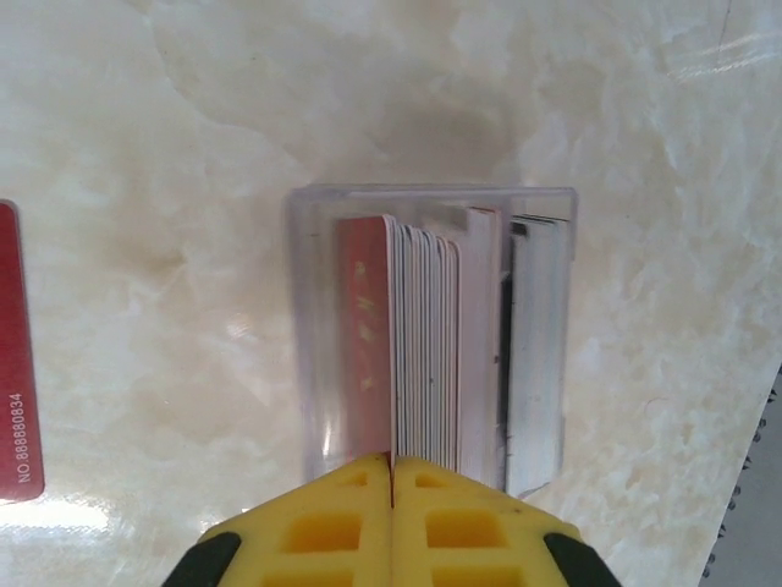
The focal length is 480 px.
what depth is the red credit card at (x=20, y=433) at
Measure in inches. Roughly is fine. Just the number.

5

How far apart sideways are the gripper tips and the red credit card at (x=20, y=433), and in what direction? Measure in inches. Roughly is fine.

4 to the left

